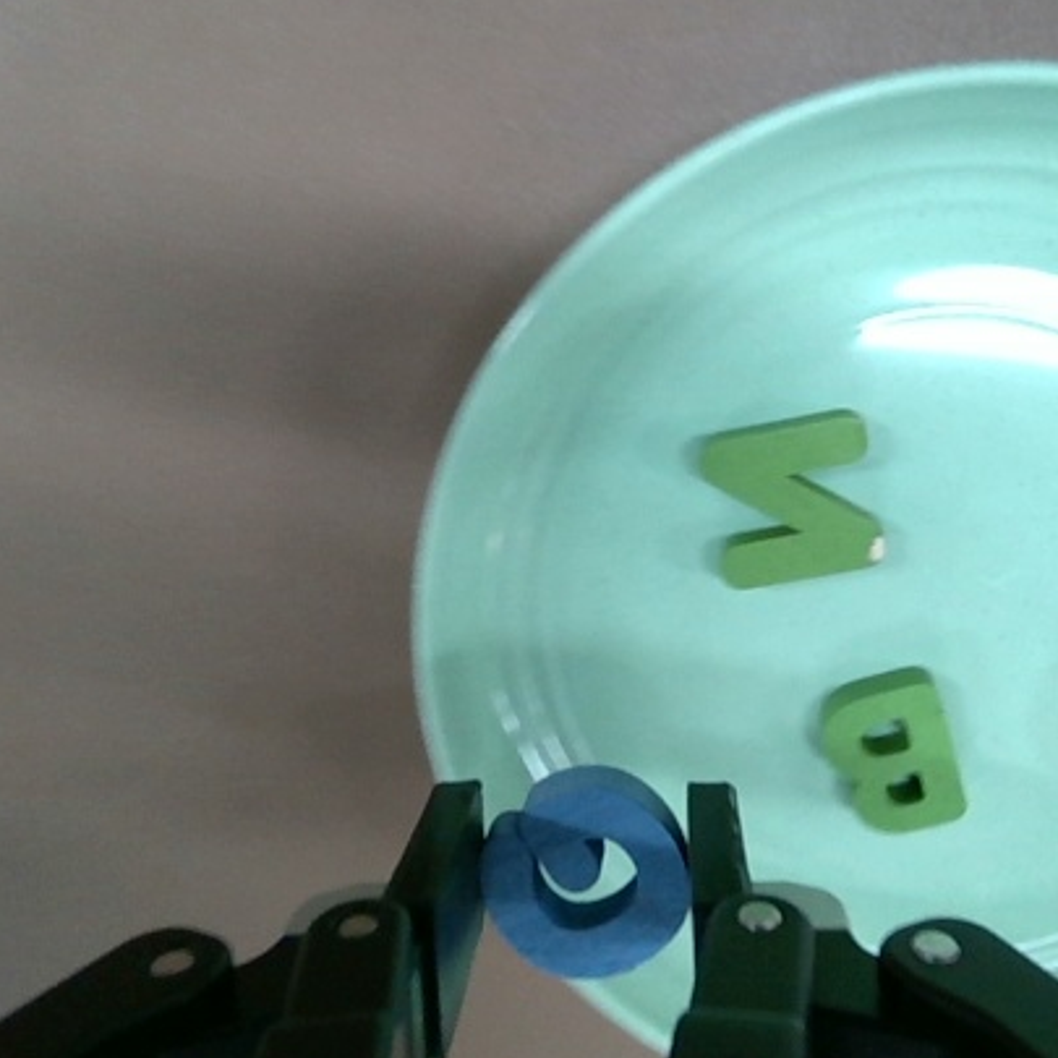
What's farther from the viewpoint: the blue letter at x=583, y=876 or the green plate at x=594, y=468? The green plate.
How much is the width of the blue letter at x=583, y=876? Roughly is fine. 31 millimeters.
